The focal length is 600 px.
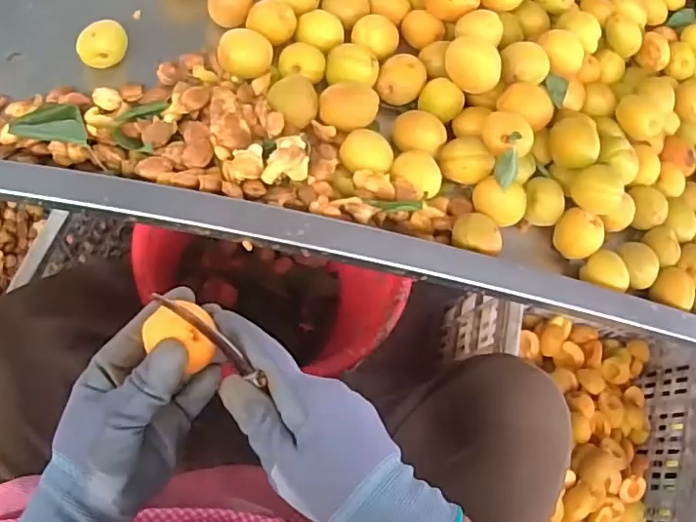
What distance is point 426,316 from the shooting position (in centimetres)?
91.3

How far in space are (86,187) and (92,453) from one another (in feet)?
0.630

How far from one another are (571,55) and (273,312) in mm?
477

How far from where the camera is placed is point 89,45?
1.468 ft

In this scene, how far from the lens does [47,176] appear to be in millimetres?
391

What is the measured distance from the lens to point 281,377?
32.2 centimetres

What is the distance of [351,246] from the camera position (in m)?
0.435

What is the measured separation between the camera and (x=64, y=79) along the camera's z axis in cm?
47.2

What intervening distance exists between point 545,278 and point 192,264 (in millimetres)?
481

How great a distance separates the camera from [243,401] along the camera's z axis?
316 mm

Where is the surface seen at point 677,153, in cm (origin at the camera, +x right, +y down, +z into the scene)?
(35.7, -12.7, 57.9)

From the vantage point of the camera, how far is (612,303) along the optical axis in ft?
1.567

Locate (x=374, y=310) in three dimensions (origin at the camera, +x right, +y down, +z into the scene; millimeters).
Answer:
(29, 55, 665)

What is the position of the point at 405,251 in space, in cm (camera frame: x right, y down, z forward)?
(4.3, -0.7, 44.8)

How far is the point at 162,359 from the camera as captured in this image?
1.041 feet
